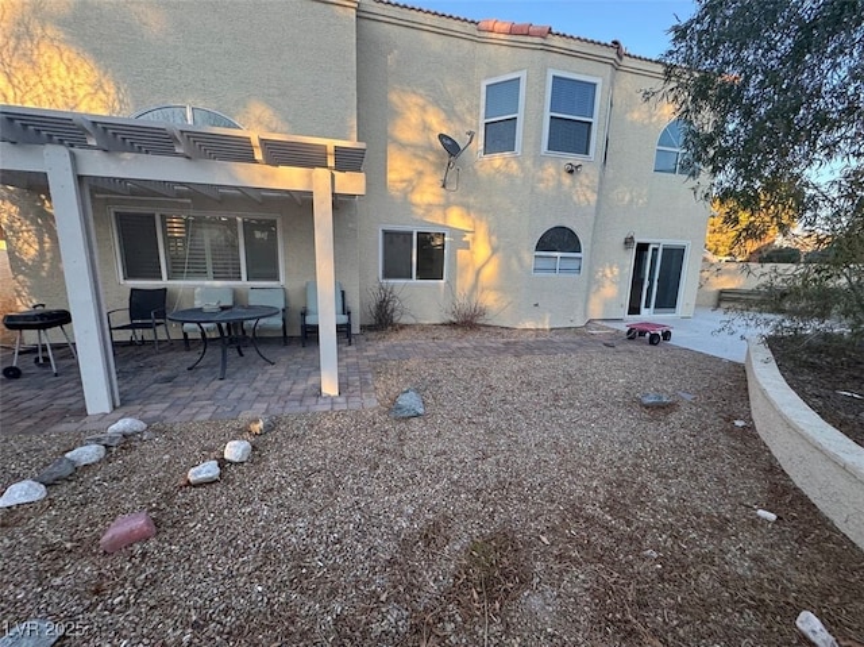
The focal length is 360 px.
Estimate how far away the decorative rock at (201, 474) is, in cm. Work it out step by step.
Edges: (186, 476), (220, 470)
Actual span ≈ 25.4 cm
Apparent span = sqrt((220 - 186)^2 + (476 - 470)^2) = 35 px
Distance from the camera = focal length * actual span / apparent span = 360 * 25.4 / 35 = 261.3 cm
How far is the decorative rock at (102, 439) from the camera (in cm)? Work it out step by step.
Edges: (85, 439), (124, 441)
Actual span ≈ 33.6 cm
Apparent span = sqrt((124 - 85)^2 + (441 - 439)^2) = 39 px
Distance from the camera = focal length * actual span / apparent span = 360 * 33.6 / 39 = 310.2 cm
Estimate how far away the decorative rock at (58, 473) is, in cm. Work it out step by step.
Edges: (41, 483), (72, 461)
Actual span ≈ 28.2 cm
Apparent span = sqrt((72 - 41)^2 + (483 - 461)^2) = 38 px
Distance from the camera = focal length * actual span / apparent span = 360 * 28.2 / 38 = 267.2 cm
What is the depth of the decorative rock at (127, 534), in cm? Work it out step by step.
Edges: (99, 542), (154, 520)
Actual span ≈ 34.7 cm
Apparent span = sqrt((154 - 99)^2 + (542 - 520)^2) = 59 px
Distance from the camera = focal length * actual span / apparent span = 360 * 34.7 / 59 = 211.7 cm
